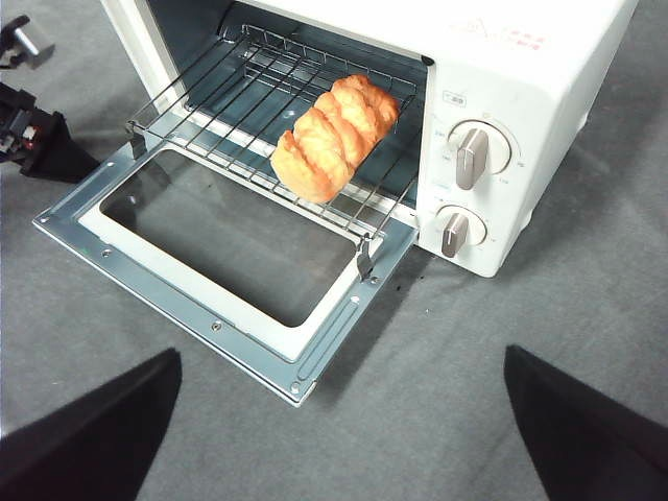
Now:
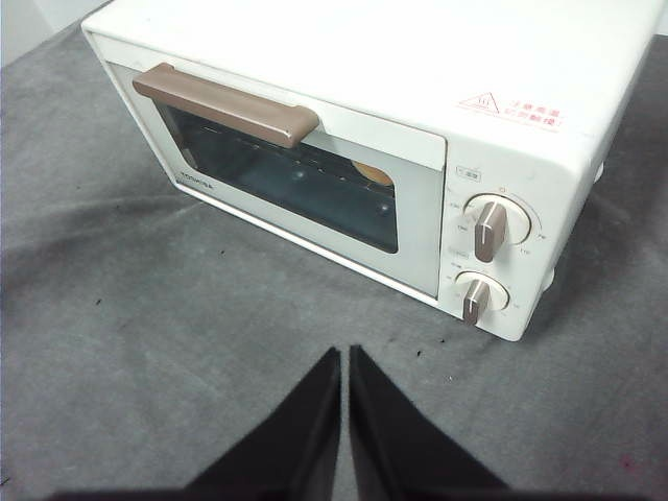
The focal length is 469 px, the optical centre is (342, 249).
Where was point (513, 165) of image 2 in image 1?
[497, 88]
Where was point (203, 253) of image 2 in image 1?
[190, 187]
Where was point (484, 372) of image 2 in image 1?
[459, 307]
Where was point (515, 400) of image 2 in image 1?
[486, 332]
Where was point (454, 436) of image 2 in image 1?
[427, 363]
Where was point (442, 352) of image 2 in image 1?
[419, 287]
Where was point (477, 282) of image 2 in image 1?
[457, 215]
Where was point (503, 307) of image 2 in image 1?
[480, 241]
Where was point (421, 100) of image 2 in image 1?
[412, 22]
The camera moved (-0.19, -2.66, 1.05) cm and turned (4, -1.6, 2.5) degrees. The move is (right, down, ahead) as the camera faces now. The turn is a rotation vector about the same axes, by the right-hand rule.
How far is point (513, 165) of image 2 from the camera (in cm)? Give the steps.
In image 1: (497, 88)
Lens distortion: small
Without the rotation = (497, 88) rotated by (-4, 1.6, -2.5) degrees = (502, 116)
Disparity in y = 116 − 165 = -49 px
Pixels from centre = 116 − 249 = -133 px
Depth = (focal length × move down − pixels from centre × move ahead) ÷ disparity = (469 × (-2.66) − (-133) × 1.05) ÷ (-49) = (-1247.54 − (-139.65)) ÷ (-49) = -1107.89 ÷ (-49) = 22.6 cm
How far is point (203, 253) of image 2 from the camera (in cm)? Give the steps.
In image 1: (190, 187)
Lens distortion: small
Without the rotation = (190, 187) rotated by (-4, 1.6, -2.5) degrees = (203, 227)
Disparity in y = 227 − 253 = -26 px
Pixels from centre = 227 − 249 = -22 px
Depth = (focal length × move down − pixels from centre × move ahead) ÷ disparity = (469 × (-2.66) − (-22) × 1.05) ÷ (-26) = (-1247.54 − (-23.1)) ÷ (-26) = -1224.44 ÷ (-26) = 47.1 cm
